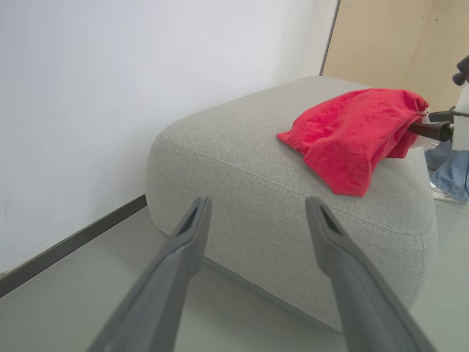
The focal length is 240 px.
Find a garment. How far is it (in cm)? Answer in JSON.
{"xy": [356, 131], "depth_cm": 35.4}
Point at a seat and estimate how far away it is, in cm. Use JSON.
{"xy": [244, 171], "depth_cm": 40.7}
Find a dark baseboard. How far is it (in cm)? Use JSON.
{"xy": [63, 249], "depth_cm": 59.3}
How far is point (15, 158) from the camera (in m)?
0.44
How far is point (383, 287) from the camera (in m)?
0.06
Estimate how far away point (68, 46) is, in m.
0.45
